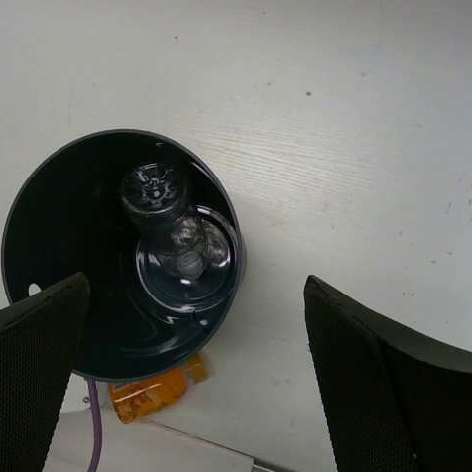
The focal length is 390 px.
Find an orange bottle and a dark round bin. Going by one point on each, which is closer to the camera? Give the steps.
Orange bottle: at (137, 400), depth ≈ 46.2 cm
Dark round bin: at (68, 226), depth ≈ 37.6 cm
Depths: 37.6 < 46.2
Closer to the camera: dark round bin
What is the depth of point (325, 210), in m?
0.505
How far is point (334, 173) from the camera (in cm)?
50.6
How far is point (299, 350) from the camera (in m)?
0.500
